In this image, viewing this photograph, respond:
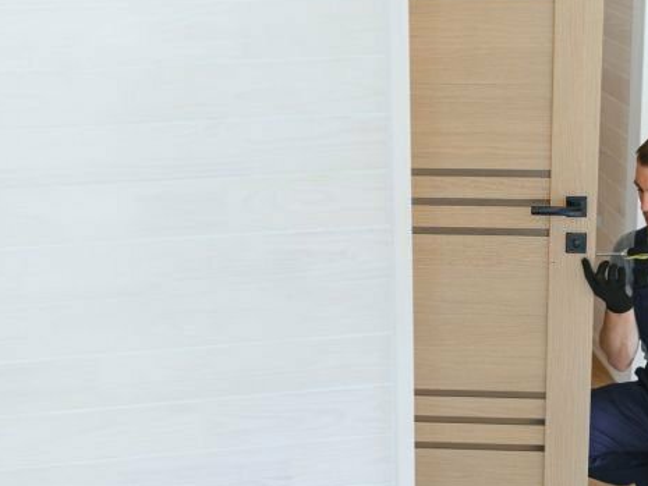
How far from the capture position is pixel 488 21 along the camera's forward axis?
301 centimetres

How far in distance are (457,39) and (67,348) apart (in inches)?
58.0

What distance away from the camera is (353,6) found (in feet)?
5.78

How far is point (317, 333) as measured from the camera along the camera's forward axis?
190 centimetres

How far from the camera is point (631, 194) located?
4.16m

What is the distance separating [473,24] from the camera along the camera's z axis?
3014 mm

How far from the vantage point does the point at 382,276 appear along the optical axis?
1875mm

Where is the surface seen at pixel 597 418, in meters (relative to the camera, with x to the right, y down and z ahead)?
(0.76, 0.49, 3.52)

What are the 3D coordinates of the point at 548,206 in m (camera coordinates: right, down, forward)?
(0.55, -0.09, 3.08)

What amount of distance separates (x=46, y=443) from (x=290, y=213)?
500 mm

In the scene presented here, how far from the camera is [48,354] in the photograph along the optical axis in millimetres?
1892

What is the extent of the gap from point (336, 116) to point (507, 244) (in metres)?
1.43

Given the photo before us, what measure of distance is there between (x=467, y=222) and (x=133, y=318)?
1.43 meters

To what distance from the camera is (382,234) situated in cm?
186

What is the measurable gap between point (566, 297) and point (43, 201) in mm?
1658

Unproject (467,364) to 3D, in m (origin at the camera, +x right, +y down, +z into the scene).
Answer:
(0.37, 0.31, 3.26)

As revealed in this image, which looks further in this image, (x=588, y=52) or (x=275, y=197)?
(x=588, y=52)

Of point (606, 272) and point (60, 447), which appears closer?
point (60, 447)

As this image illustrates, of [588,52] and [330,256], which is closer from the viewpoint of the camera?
[330,256]

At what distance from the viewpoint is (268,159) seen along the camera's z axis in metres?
1.82

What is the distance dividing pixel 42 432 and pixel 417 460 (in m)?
1.64
